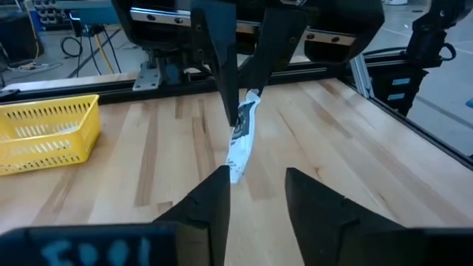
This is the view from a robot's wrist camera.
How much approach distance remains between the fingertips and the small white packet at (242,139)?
1.1 inches in the pointing direction.
